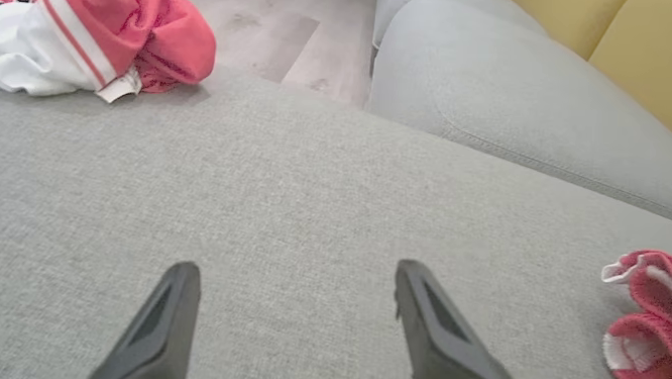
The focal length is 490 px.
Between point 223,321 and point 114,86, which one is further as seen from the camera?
point 114,86

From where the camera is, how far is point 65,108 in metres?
0.304

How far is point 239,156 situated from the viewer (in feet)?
1.036

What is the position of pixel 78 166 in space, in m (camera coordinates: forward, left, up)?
(0.257, 0.139, 0.013)

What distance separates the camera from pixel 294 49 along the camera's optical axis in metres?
1.895

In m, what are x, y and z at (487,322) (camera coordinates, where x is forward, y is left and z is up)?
(0.256, -0.078, -0.069)

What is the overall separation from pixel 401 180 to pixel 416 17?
3.556ft

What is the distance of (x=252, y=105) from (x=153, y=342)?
1.087ft

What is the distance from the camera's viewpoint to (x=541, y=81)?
2.979 feet

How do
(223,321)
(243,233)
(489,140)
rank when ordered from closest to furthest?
(223,321)
(243,233)
(489,140)

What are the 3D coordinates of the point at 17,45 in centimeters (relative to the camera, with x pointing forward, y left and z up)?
(30.2, 20.1, 9.1)

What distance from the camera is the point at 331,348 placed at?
0.211 meters

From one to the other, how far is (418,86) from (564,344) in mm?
623

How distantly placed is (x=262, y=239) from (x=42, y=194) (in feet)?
0.365

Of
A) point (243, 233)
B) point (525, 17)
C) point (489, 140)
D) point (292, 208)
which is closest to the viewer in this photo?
point (243, 233)

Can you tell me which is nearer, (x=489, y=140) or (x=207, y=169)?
(x=207, y=169)

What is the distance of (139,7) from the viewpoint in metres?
0.353

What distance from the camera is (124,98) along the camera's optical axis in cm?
34.0

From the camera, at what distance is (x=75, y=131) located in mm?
285

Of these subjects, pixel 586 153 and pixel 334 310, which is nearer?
pixel 334 310

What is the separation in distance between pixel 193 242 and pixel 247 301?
4.4cm

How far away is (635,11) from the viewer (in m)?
1.488

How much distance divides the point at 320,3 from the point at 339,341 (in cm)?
270.8
